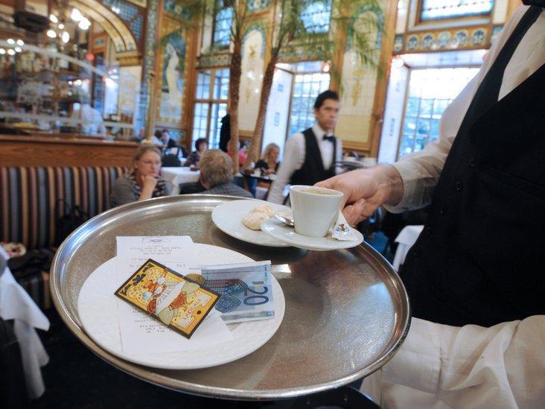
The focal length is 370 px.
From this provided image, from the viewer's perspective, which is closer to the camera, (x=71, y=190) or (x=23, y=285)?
(x=23, y=285)

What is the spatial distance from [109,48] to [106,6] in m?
3.10

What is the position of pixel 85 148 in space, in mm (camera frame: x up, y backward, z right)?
(531, -3594, -1776)

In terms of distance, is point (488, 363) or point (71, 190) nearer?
point (488, 363)

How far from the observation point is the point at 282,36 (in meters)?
6.24

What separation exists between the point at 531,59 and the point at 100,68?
15.9 ft

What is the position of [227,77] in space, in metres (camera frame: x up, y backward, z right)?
(4.00, -11.71, -1.40)

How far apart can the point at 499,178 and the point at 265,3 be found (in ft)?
35.2

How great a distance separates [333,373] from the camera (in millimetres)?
500

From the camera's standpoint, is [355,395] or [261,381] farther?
[355,395]

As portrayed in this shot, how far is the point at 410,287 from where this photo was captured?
0.92 metres

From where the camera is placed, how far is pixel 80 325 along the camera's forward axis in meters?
0.53

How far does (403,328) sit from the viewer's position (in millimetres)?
581

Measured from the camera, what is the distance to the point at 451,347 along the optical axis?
1.89ft

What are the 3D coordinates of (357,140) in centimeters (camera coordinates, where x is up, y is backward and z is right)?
(151, -869, 202)

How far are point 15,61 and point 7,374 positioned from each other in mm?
4611

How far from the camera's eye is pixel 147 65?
6246mm

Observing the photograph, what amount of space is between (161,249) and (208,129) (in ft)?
38.7

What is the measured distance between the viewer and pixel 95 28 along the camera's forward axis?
437 inches

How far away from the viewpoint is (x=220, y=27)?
37.9 feet

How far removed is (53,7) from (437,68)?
782 centimetres

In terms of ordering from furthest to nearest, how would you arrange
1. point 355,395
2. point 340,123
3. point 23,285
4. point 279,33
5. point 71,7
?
point 340,123 > point 71,7 > point 279,33 > point 23,285 > point 355,395

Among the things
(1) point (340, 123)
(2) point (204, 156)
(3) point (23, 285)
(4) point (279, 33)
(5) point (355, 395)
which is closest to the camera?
(5) point (355, 395)
